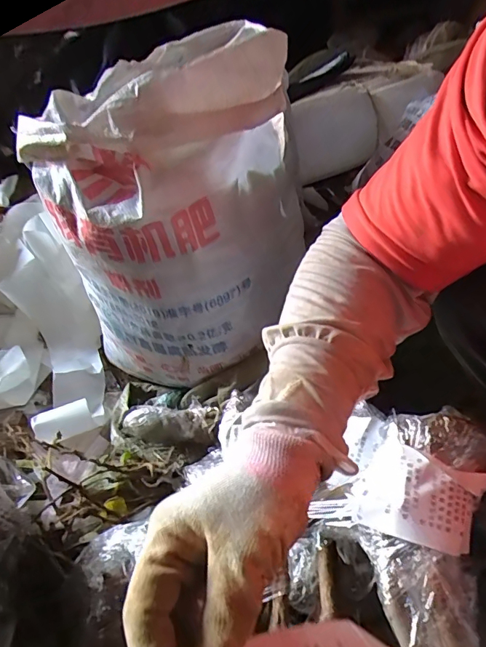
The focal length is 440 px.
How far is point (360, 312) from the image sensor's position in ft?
1.006

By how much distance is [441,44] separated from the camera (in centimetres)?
130.1

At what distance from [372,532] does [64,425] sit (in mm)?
445

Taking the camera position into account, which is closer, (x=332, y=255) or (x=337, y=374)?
(x=337, y=374)

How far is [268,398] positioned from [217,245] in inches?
8.68

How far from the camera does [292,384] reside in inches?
10.58

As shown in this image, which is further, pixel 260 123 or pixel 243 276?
pixel 243 276

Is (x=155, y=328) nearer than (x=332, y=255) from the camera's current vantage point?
No

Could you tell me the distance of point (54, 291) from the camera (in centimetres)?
73.7

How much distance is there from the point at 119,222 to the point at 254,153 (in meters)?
0.157

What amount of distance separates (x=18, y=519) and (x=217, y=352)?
26.5 centimetres

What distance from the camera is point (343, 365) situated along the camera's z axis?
28.5 cm

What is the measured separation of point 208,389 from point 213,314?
0.133 metres

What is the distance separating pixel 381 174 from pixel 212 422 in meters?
0.373

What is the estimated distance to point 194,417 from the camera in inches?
22.87

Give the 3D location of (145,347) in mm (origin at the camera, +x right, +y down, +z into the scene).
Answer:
(-124, 30, 552)

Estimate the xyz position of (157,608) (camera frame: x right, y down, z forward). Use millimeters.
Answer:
(-37, 125, 191)

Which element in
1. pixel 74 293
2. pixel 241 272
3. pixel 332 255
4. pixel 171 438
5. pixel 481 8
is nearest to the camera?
pixel 332 255

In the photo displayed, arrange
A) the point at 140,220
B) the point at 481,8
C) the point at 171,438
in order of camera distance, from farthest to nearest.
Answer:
the point at 481,8, the point at 171,438, the point at 140,220

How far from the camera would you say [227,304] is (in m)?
0.496

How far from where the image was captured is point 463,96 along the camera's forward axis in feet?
0.777

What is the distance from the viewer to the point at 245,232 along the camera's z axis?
46.1cm

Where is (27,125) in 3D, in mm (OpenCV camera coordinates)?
(-196, -180, 398)
